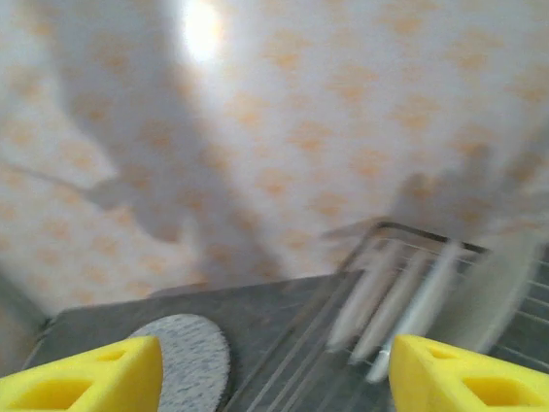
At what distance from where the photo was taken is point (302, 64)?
0.473 meters

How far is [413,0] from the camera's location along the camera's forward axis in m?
0.418

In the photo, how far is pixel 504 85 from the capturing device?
466 millimetres

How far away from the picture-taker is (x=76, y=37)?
18.83 inches

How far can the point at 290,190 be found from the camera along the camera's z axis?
596 mm

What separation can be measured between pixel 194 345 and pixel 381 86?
49.7 cm

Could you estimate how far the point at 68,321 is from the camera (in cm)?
82.2

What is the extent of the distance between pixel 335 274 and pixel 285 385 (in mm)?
216

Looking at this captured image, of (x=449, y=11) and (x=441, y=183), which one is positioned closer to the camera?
(x=449, y=11)

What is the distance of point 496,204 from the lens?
0.575 m

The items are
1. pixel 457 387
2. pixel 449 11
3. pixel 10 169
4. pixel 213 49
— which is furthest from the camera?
pixel 10 169

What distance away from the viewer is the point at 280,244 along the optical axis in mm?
669

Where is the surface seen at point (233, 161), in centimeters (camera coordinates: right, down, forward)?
(-6.1, -6.6, 57.3)

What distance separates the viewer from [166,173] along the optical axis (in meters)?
0.598

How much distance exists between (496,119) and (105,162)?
566mm

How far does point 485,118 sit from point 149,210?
1.732ft

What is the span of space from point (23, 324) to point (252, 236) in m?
0.595

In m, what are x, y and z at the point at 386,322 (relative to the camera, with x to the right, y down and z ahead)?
(0.124, 0.128, 0.418)

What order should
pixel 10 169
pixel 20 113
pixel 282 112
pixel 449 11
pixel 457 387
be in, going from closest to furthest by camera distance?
1. pixel 457 387
2. pixel 449 11
3. pixel 282 112
4. pixel 20 113
5. pixel 10 169

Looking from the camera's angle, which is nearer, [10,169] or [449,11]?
[449,11]

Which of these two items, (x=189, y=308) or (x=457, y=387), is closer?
(x=457, y=387)

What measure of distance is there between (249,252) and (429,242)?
305 millimetres

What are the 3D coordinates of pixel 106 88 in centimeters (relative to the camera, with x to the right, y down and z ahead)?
(-23.0, -16.0, 51.9)
